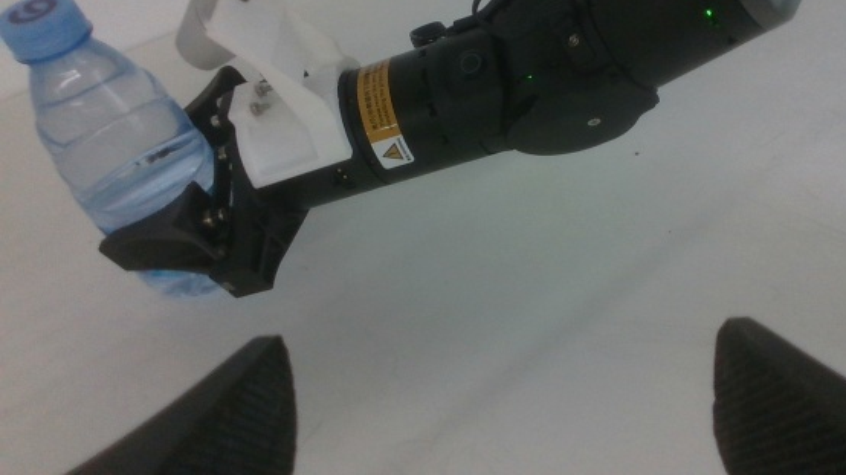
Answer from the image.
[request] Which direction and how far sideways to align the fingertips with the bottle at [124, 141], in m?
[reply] About 0.16 m left.
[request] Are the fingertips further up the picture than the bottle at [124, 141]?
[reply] No.
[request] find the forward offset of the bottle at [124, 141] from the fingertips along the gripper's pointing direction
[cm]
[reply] That'd be 19 cm.
